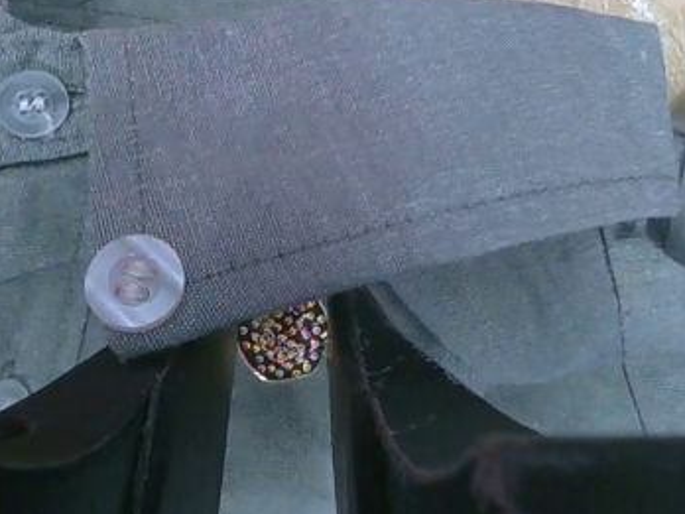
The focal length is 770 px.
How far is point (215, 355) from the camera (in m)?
0.123
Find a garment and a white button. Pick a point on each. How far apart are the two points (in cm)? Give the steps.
Garment: pixel (483, 160), depth ≈ 11.6 cm
White button: pixel (134, 282), depth ≈ 9.3 cm
Difference in the image plane ≈ 4.9 cm
Depth difference = 11.6 − 9.3 = 2.3 cm
Total distance = √(difference in the image plane² + depth difference²) = √(4.9² + 2.3²) = 5.4 cm
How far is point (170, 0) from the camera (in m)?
0.148
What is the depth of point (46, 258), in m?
0.136
